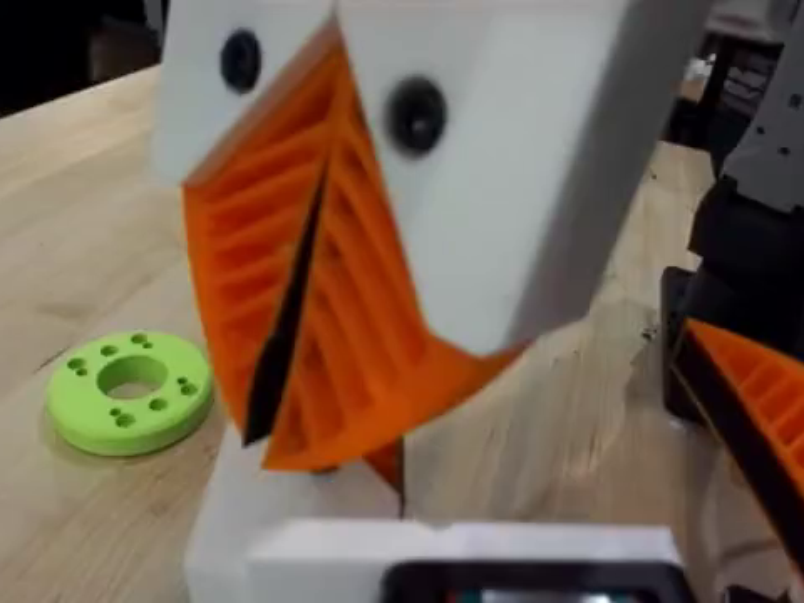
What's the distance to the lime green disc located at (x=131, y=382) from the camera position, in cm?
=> 38 centimeters.
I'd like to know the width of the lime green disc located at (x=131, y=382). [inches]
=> 3 inches.
